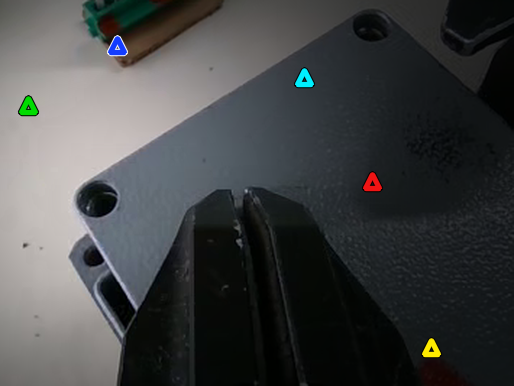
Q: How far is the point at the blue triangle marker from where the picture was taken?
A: around 19 cm
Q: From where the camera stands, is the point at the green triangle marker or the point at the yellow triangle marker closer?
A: the point at the yellow triangle marker
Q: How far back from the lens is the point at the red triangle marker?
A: around 11 cm
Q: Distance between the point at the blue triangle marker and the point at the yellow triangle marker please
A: around 14 cm
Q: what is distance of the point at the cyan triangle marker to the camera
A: around 12 cm
